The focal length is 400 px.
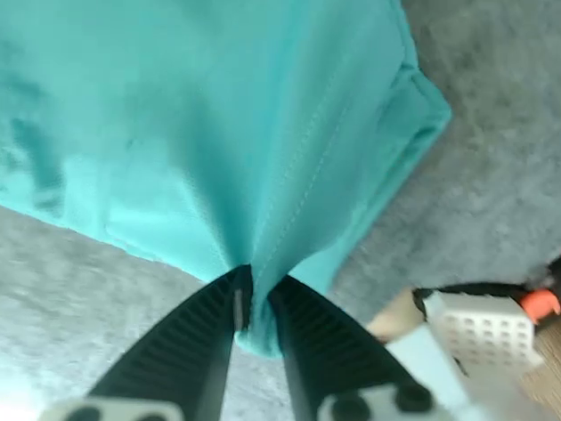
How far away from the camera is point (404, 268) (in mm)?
214

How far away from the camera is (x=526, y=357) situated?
0.770 feet

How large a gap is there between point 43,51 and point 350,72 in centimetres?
10.8

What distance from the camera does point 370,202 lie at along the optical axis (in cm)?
17.7

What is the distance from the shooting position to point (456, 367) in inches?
8.16

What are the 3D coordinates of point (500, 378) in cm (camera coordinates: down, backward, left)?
(9.7, -23.2, -12.7)

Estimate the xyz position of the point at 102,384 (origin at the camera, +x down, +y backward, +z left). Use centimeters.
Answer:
(3.5, -8.1, 3.6)

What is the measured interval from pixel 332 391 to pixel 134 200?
0.116 metres

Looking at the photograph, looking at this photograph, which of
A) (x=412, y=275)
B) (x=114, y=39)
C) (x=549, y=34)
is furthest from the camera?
(x=412, y=275)

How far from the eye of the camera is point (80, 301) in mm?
203

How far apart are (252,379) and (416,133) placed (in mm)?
170

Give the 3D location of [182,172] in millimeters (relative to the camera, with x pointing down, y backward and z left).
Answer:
(-15, -160, 39)

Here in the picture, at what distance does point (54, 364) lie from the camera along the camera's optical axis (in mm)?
222

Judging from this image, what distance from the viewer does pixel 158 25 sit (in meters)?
0.139

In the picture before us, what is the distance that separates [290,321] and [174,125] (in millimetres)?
89

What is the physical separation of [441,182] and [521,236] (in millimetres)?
61

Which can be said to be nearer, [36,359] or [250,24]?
[250,24]

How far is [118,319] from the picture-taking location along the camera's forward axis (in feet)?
0.692

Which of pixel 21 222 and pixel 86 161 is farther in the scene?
pixel 21 222

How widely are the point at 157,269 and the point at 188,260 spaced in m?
0.029

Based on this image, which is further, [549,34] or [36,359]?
[36,359]

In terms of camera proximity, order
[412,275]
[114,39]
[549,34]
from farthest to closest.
[412,275] > [549,34] > [114,39]

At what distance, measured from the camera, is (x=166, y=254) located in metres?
0.176
